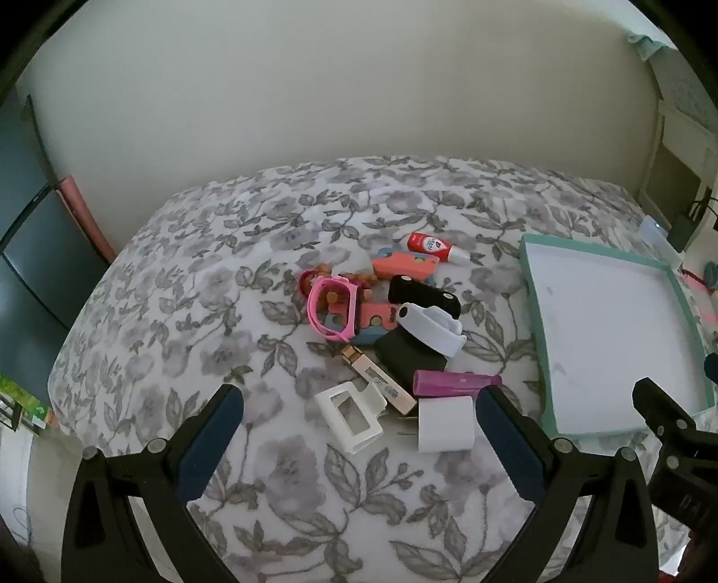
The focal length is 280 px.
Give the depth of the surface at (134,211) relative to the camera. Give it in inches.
Roughly 31.9 inches.
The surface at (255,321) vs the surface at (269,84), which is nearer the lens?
The surface at (255,321).
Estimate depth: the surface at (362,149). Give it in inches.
Roughly 21.6 inches.
